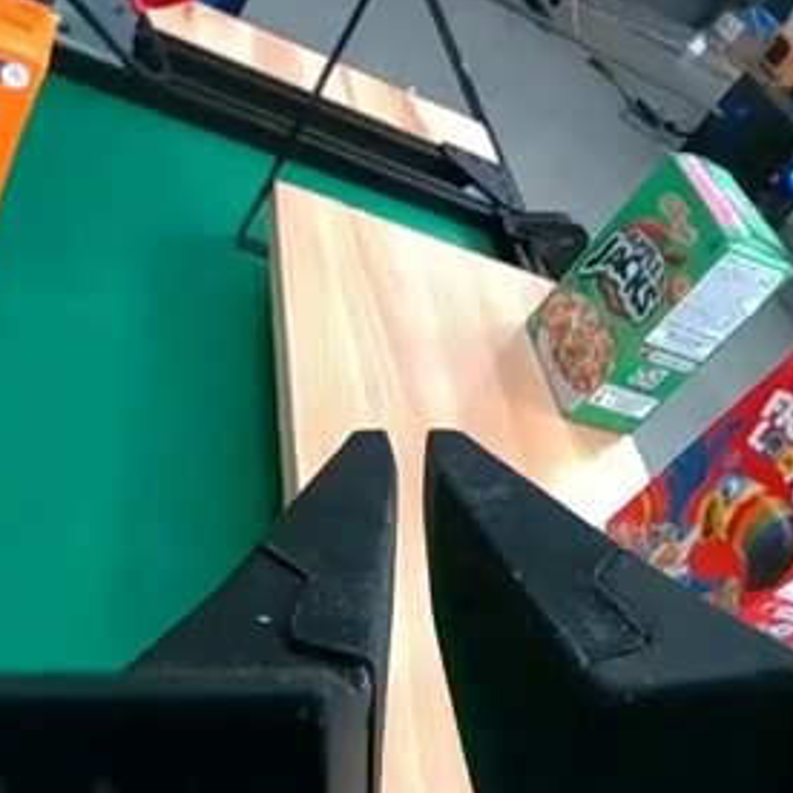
Query: From the camera's view, to reach the wooden board near (403, 311), which way must the green box near (682, 265) travel horizontally?
Result: left
Query: Looking at this image, is the green box near (682, 265) narrow enough for a gripper whose fingers open to 10 centimeters? (Y/N)
Result: Y
